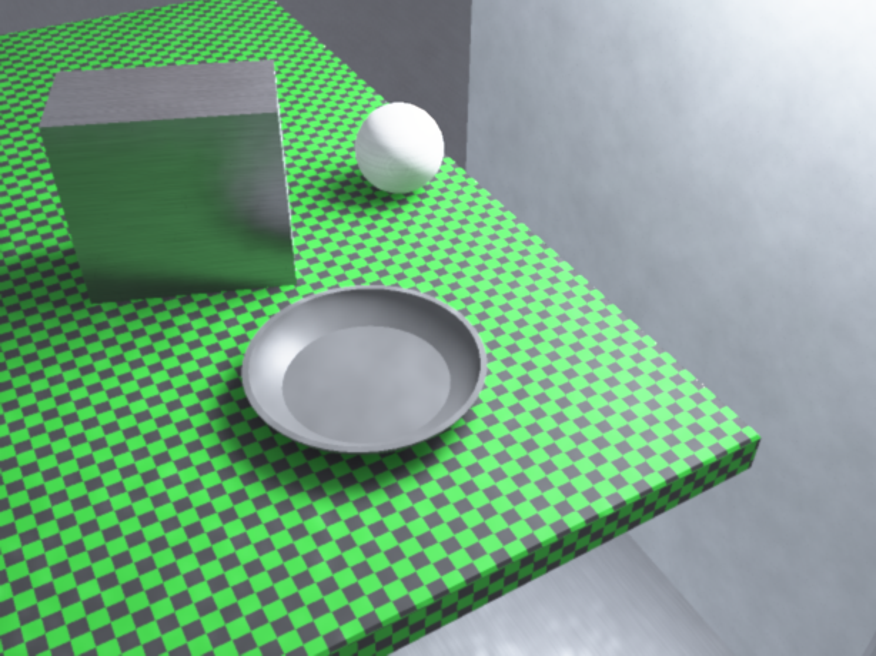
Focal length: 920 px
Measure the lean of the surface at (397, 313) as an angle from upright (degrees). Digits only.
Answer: 52
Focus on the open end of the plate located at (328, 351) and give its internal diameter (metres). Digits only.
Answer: 0.134
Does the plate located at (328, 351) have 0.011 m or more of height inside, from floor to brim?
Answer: yes
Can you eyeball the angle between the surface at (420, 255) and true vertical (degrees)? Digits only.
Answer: 90
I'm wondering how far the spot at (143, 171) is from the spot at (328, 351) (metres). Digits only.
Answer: 0.153
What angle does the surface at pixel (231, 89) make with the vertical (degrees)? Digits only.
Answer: 90
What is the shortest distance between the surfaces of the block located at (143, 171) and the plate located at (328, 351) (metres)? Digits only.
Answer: 0.037
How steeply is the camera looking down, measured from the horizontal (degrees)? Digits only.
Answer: 41
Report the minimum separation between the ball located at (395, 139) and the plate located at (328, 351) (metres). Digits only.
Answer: 0.116
